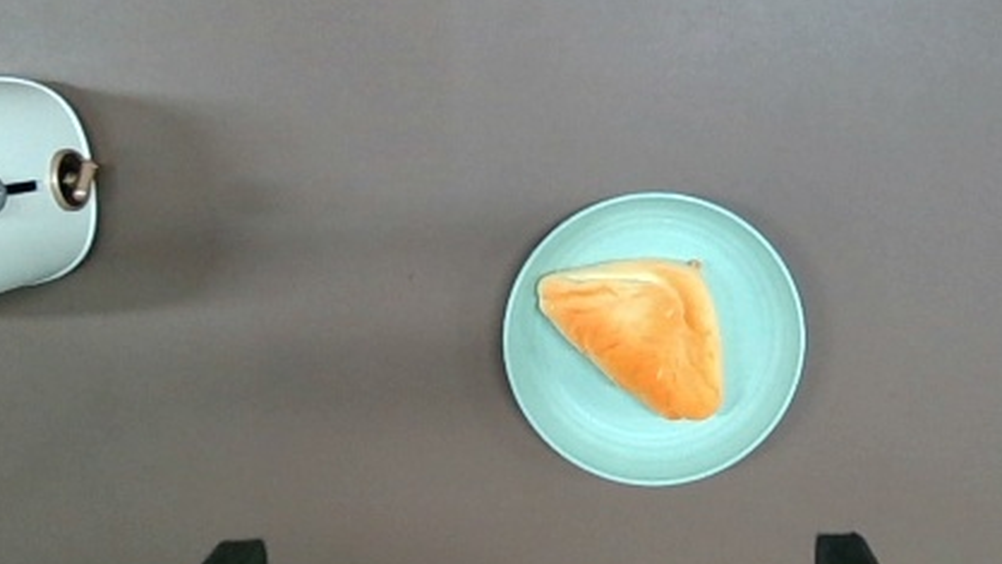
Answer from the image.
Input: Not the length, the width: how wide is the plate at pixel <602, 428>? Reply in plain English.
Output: The plate at pixel <602, 428> measures 7.9 inches across.
